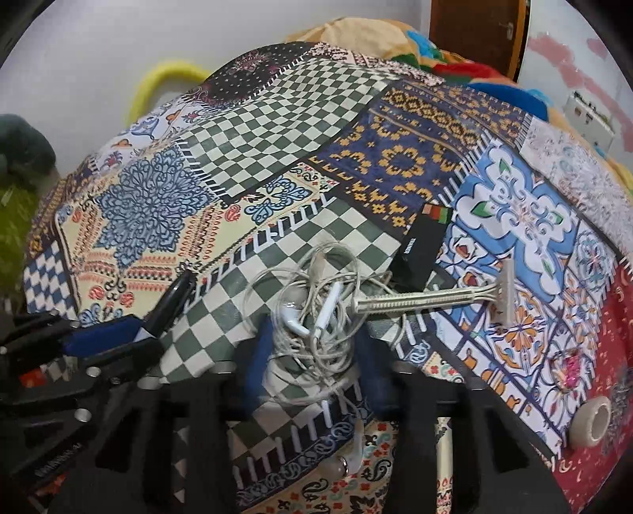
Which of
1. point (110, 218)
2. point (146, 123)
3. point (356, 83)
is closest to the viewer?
point (110, 218)

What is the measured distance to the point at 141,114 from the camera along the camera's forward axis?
2.159ft

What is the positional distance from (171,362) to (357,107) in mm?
298

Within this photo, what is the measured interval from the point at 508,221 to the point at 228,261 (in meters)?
0.224

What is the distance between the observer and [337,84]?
0.855 ft

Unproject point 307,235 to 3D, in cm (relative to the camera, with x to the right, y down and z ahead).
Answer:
(-0.1, -1.8, 16.5)

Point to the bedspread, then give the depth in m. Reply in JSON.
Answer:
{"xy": [277, 127], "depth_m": 0.248}

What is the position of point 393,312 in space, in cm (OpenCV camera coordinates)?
(4.8, 2.9, 13.1)

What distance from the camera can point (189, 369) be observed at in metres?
0.119

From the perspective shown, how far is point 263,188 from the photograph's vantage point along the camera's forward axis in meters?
0.198

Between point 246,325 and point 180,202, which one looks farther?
point 180,202

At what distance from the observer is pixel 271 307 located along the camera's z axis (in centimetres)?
13.9

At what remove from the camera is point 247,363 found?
0.086m

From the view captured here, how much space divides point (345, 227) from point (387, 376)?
0.108m

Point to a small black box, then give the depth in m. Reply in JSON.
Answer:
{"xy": [421, 249], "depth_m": 0.149}

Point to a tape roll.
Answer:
(592, 421)

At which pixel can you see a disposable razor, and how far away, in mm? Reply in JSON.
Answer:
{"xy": [435, 299], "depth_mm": 128}

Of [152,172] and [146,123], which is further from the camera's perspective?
[146,123]

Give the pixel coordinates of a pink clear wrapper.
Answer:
(568,366)

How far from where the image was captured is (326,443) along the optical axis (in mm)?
97

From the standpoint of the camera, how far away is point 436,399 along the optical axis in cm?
6.2

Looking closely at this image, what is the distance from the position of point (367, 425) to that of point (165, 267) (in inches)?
6.71
